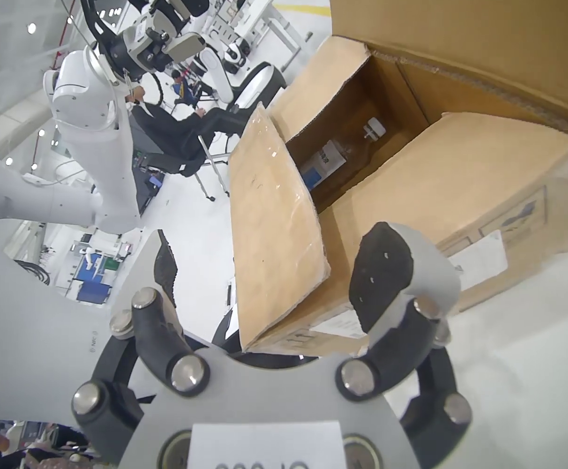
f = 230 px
From where the picture was taken, the point at (255, 93) is about 77.6 inches away.
The straight-line distance between the point at (199, 263) and the point at (474, 310) is 88.3 inches.
The point at (199, 263) is at a depth of 86.3 inches.
Measured point to point, the point at (396, 144) and the point at (90, 266) are 197.4 inches apart.
